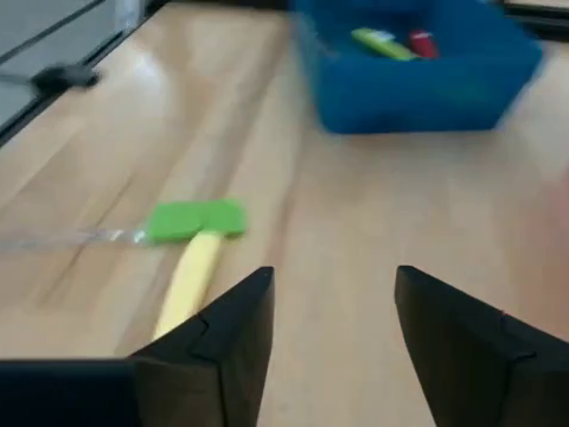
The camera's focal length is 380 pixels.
depth at the cream handle at 186,279:
8.3 in.
sideways and up-down fingertip shift to the cream handle at 186,279:
2.8 in to the left, 2.1 in down.
